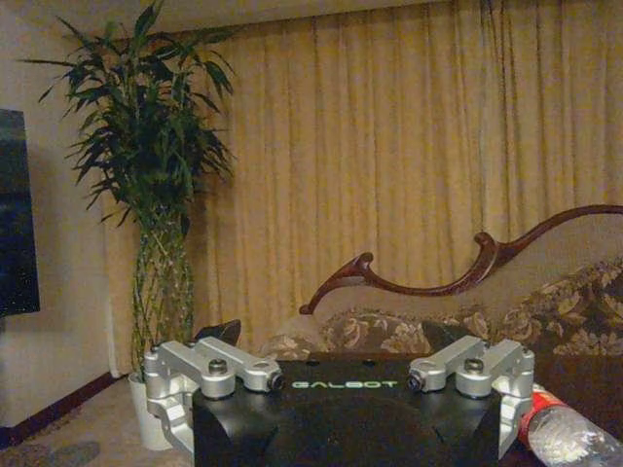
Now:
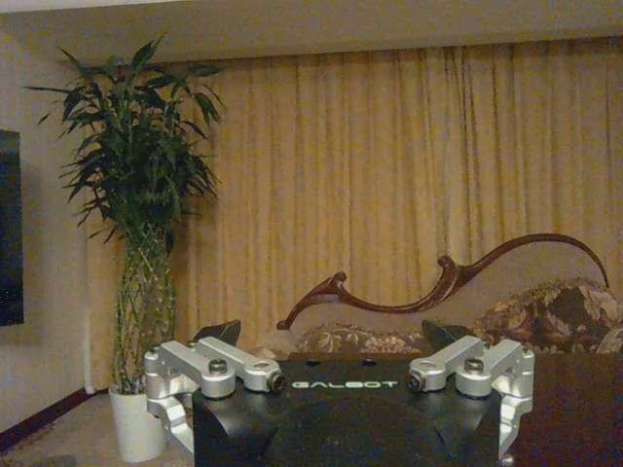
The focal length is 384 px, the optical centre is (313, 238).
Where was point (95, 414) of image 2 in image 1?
[120, 400]
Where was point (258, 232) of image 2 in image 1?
[278, 210]
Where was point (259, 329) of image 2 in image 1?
[281, 314]
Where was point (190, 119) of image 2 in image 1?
[201, 91]
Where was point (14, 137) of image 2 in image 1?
[18, 117]
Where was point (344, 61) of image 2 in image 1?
[366, 20]
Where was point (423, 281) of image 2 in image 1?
[459, 261]
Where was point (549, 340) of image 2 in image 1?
[608, 326]
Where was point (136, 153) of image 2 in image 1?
[144, 129]
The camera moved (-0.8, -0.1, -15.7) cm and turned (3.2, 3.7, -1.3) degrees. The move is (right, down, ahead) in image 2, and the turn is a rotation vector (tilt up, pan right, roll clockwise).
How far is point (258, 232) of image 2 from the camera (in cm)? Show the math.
Match in image 1: (278, 210)
Lens distortion: small
With the camera's turn undone = (278, 210) rotated by (-3.2, -3.7, 1.3) degrees = (253, 230)
Parallax in x = 253 - 258 = -5 px, too small to triangulate
Depth ≈ 262.6 cm
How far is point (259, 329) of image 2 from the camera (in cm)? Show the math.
Match in image 1: (281, 314)
Lens distortion: small
With the camera's turn undone = (281, 314) rotated by (-3.2, -3.7, 1.3) degrees = (253, 336)
Parallax in y = 336 - 329 = 7 px, too small to triangulate
Depth ≈ 262.4 cm
